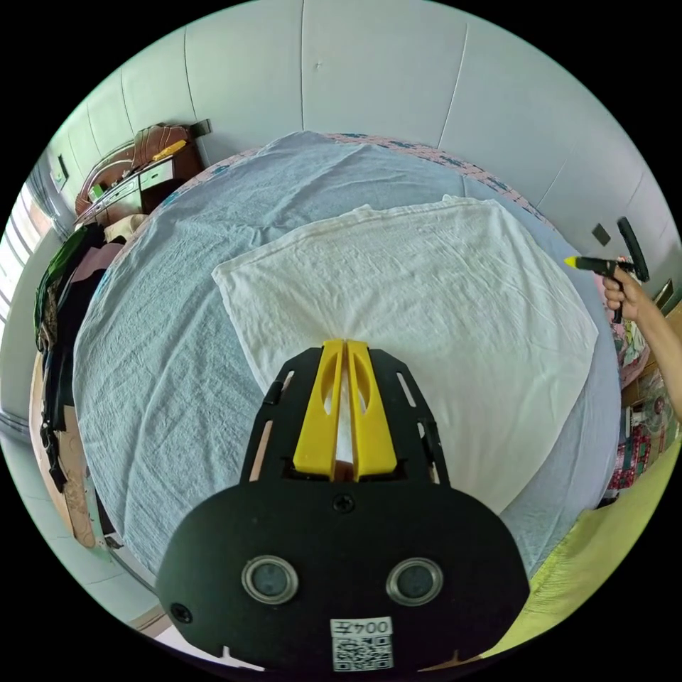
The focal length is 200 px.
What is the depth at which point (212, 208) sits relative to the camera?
1.142 ft

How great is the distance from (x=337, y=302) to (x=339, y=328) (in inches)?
1.47

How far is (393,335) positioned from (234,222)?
0.38 metres

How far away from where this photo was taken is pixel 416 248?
0.987ft

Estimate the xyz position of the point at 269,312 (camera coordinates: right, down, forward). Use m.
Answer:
(-0.095, -0.045, 0.239)

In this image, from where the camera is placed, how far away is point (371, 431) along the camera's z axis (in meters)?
0.07

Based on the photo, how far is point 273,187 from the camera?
1.251 feet

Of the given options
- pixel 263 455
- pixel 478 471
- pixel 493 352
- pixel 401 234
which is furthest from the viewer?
pixel 401 234

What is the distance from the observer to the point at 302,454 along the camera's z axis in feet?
0.21

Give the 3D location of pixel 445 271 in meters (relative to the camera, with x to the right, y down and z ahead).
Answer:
(0.160, -0.125, 0.288)

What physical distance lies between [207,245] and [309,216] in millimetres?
205

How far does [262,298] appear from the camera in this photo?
0.24 m

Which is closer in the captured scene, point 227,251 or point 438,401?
point 438,401

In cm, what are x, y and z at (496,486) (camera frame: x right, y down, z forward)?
(19.5, 17.9, 17.7)

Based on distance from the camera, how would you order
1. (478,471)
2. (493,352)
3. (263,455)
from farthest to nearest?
(493,352) → (478,471) → (263,455)

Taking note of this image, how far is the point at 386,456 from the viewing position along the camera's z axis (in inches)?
2.53

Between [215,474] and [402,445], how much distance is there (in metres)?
0.24

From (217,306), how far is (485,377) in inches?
15.25

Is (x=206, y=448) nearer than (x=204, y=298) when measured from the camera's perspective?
Yes

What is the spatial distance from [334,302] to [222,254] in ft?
0.76

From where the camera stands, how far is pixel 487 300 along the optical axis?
27.6cm

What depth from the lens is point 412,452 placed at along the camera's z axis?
65mm

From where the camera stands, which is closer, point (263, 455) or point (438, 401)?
point (263, 455)
